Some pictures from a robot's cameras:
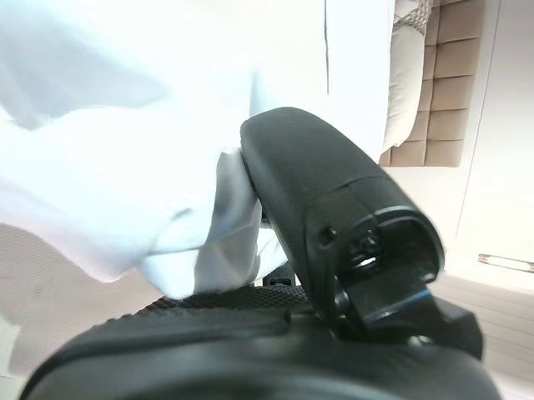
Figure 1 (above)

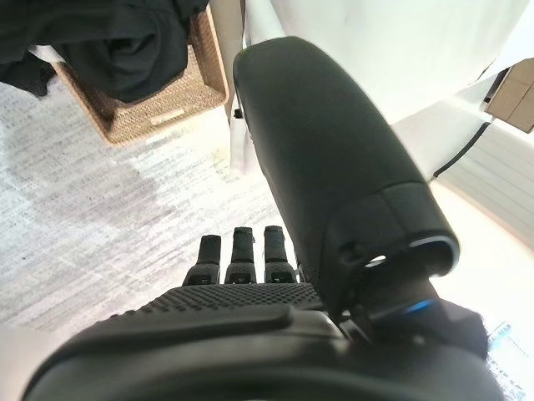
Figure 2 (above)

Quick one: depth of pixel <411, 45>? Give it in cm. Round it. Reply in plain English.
As far as I can tell, pixel <411, 45> is 52 cm from the camera.

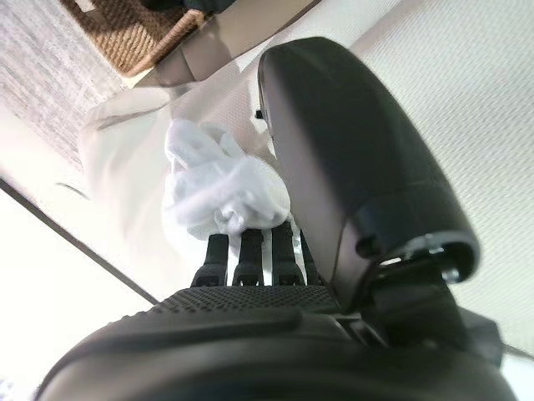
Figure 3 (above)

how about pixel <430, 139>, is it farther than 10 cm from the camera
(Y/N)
Y

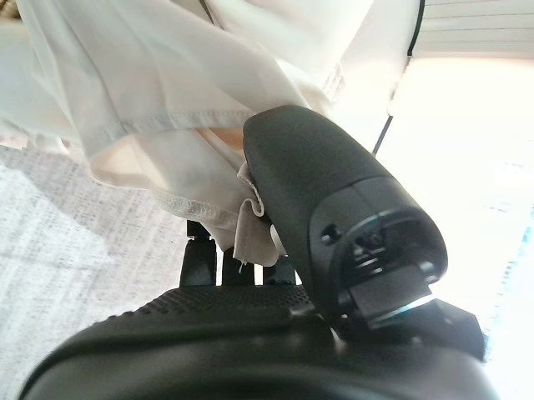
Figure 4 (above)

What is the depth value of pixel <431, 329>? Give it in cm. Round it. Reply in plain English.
As far as I can tell, pixel <431, 329> is 5 cm from the camera.

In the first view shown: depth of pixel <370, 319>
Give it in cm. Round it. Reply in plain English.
The estimated depth of pixel <370, 319> from the camera is 5 cm.

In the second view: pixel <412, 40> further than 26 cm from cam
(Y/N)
Y

